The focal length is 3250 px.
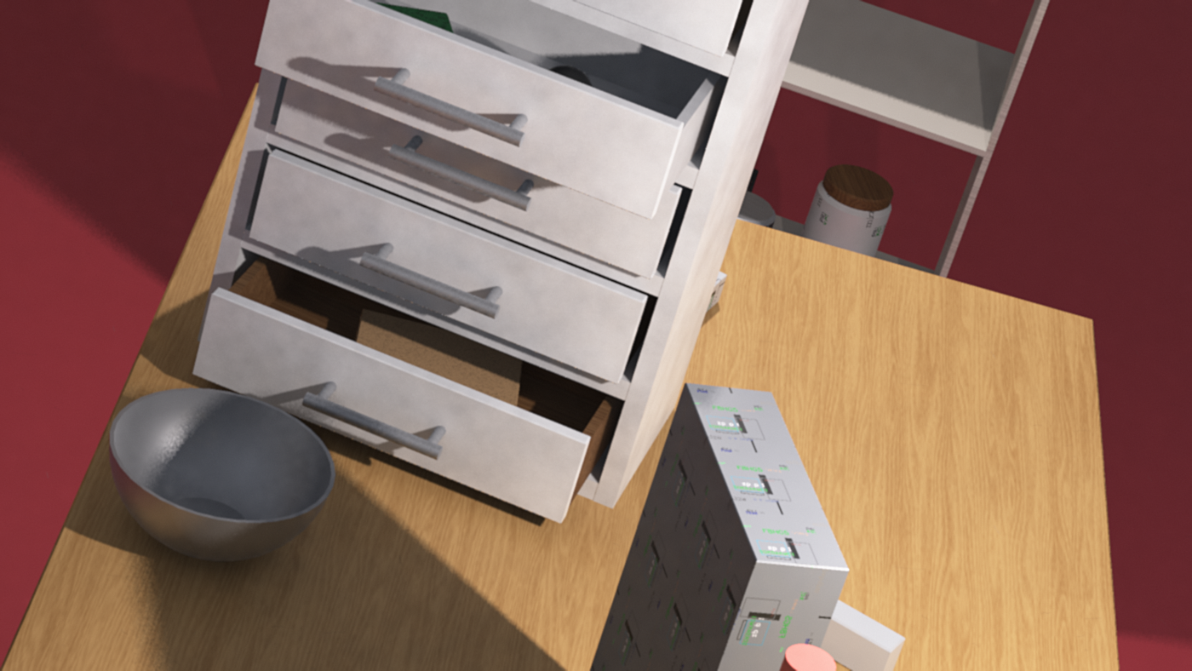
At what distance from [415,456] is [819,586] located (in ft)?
1.83

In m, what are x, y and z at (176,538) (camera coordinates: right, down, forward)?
(-0.292, 0.142, 2.266)

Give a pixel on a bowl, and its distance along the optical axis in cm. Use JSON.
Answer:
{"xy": [218, 472], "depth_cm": 238.4}

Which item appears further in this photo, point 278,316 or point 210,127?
point 210,127

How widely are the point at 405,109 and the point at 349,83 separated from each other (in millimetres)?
44

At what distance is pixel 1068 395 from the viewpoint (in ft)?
9.35

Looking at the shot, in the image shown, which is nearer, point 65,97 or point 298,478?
point 298,478

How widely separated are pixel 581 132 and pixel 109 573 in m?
0.45

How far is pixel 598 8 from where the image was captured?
2316 millimetres

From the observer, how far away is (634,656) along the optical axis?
213.5cm

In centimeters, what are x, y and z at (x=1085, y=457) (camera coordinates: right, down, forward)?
(41.7, 10.4, 276.6)

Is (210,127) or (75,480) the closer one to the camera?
(75,480)

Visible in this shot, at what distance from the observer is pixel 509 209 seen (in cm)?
240.8

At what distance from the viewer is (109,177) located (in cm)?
399.6

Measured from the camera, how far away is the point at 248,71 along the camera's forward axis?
4327 millimetres

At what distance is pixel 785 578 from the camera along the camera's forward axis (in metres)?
1.96

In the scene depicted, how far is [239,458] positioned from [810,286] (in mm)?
692

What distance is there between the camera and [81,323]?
3704mm
